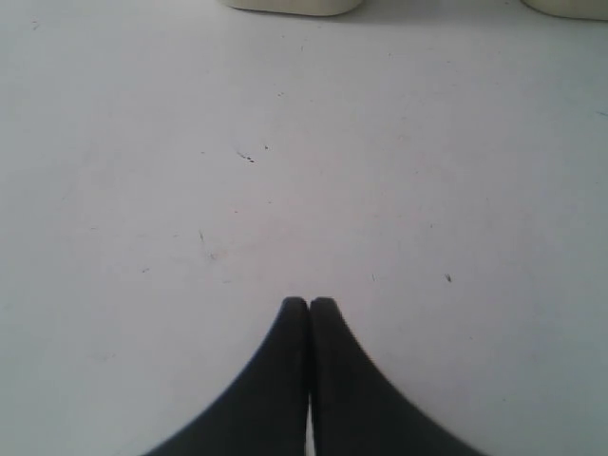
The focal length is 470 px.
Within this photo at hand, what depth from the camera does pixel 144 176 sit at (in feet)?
0.991

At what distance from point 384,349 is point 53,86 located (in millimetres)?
316

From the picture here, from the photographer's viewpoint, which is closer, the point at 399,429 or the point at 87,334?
the point at 399,429

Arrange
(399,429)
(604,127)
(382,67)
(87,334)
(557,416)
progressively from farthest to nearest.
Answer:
(382,67) > (604,127) > (87,334) > (557,416) > (399,429)

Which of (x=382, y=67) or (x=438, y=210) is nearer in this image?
(x=438, y=210)

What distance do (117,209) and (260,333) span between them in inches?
4.77

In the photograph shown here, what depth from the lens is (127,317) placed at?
0.770 ft

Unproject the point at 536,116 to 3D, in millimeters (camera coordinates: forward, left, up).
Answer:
(353, -175, 68)

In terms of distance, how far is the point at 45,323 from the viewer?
0.232m

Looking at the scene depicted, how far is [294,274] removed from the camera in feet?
0.831

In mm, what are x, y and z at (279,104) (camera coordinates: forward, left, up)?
(357, 17, 78)

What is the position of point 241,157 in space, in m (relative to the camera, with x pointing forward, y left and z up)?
(0.316, 0.041, 0.034)

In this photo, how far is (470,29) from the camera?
1.434ft

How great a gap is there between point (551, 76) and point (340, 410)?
399mm

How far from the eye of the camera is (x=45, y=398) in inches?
8.20

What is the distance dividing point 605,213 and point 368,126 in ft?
0.524

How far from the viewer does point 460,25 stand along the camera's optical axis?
44.4 centimetres

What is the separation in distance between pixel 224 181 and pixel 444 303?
0.151m

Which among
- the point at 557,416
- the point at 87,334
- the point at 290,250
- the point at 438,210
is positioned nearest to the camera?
the point at 557,416

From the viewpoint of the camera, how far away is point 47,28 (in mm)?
427

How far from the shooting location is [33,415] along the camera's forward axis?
8.01 inches

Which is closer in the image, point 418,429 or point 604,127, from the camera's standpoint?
point 418,429

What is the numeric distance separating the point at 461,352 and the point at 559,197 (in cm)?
13.5
